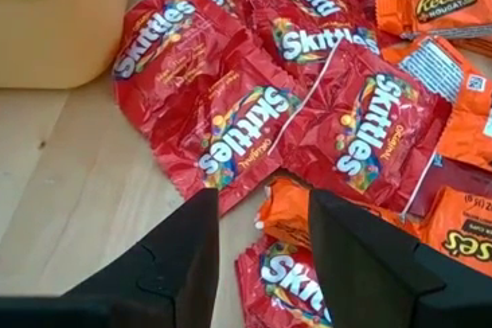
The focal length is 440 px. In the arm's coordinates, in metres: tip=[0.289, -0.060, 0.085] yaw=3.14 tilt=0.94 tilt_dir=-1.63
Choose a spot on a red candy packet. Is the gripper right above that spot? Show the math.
Red candy packet: at (285, 312)
Where the gripper would land: (241, 296)
Error right in the image ≈ 0.017 m
Error up in the image ≈ -0.007 m
Image right, in the arm's axes = (cos(yaw), sin(yaw)) = (cos(3.14), sin(3.14)) = (-1.000, 0.002)
Image up, in the arm's axes = (-sin(yaw), cos(yaw)) = (-0.002, -1.000)
Move = error right × image right + error up × image up = 0.017 × (-1.000, 0.002) + (-0.007) × (-0.002, -1.000) = (-0.017, 0.007) m
Target = tip + move = (0.289, -0.060) + (-0.017, 0.007) = (0.272, -0.053) m
Length of the move = √((-0.017)² + 0.007²) = 0.018 m
Lined up (within 0.02 m)? 0.018 < 0.02, so yes
